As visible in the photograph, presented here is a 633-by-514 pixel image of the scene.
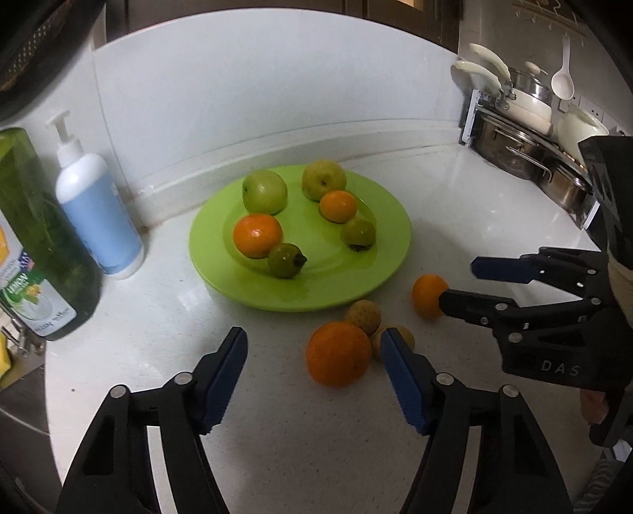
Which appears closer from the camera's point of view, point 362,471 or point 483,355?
point 362,471

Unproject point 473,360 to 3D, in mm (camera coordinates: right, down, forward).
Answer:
(126, 72, 150)

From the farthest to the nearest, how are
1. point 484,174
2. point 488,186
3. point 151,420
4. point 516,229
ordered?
point 484,174 > point 488,186 > point 516,229 > point 151,420

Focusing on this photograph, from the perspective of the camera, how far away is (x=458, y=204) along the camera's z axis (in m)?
0.294

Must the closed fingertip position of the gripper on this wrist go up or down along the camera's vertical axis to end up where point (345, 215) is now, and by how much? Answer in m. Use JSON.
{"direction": "up", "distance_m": 0.087}

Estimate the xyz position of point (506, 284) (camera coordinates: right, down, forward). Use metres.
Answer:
(0.205, 0.017, 0.198)

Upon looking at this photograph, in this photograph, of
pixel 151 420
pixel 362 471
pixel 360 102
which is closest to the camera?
pixel 151 420

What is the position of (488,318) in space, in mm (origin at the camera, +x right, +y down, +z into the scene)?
(95, 27, 105)

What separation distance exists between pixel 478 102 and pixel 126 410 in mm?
744

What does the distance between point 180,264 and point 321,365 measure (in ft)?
0.576

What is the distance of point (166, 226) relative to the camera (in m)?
0.261

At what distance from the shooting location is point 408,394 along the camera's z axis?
0.246ft

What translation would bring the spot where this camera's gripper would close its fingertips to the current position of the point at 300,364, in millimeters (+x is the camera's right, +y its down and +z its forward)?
(-9, 31, 26)

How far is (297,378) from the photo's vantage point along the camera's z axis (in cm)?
15.0

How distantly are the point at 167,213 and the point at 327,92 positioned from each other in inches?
10.88

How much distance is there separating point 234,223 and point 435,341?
0.219 metres

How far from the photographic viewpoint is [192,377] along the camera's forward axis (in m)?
0.072

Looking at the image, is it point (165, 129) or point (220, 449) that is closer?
point (220, 449)

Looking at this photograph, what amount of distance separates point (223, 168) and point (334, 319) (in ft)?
0.753

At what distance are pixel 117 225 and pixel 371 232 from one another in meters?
0.240

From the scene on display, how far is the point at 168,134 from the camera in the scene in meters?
0.214

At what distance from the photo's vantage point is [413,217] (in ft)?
0.875

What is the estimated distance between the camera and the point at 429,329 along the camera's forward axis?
17.2 cm

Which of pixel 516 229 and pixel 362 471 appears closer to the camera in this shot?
pixel 362 471

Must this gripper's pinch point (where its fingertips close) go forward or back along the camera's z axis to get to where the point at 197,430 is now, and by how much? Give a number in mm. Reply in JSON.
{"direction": "back", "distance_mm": 74}

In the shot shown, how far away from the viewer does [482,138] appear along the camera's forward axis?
43.5cm

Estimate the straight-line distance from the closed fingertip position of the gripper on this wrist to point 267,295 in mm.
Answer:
57
